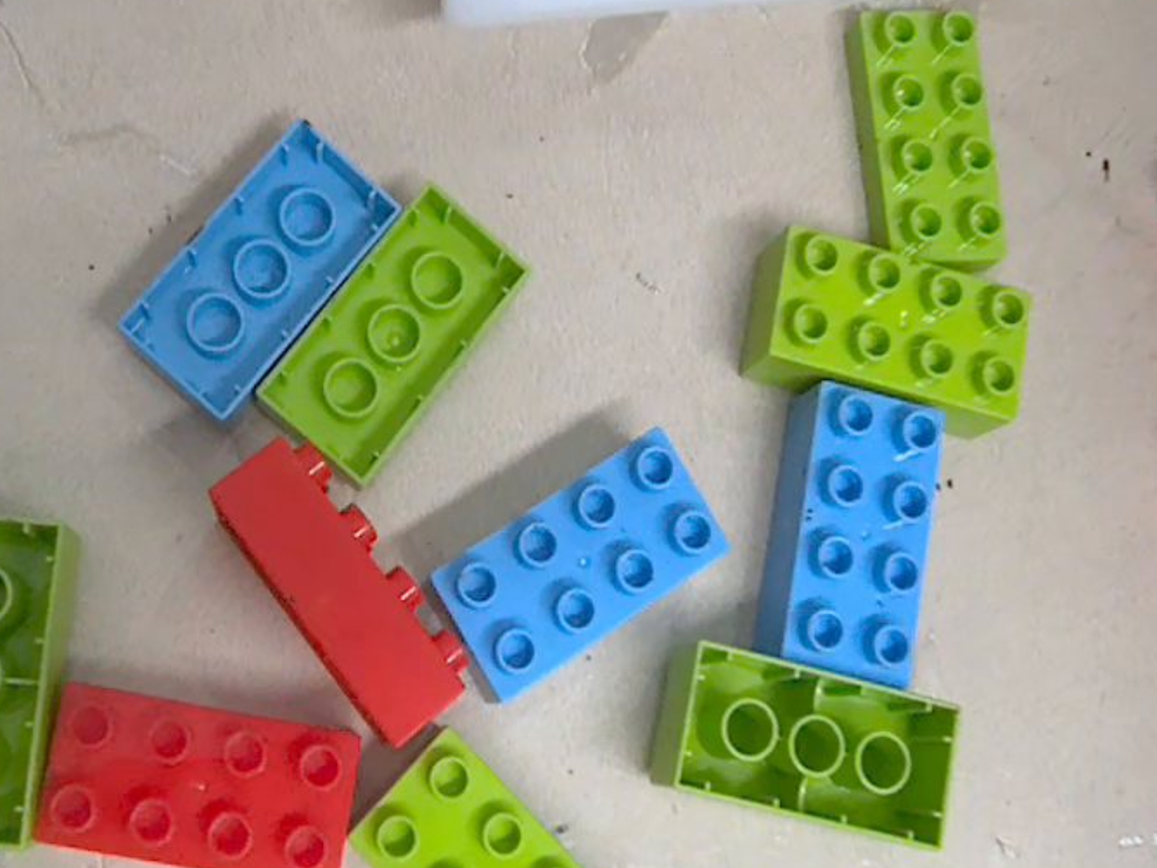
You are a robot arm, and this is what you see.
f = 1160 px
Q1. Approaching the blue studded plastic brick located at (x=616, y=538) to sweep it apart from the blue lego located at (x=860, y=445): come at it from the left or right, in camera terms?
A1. right

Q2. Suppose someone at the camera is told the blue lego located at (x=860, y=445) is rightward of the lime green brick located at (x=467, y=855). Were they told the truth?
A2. yes

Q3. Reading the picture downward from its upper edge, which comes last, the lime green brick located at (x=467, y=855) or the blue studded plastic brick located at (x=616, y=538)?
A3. the lime green brick

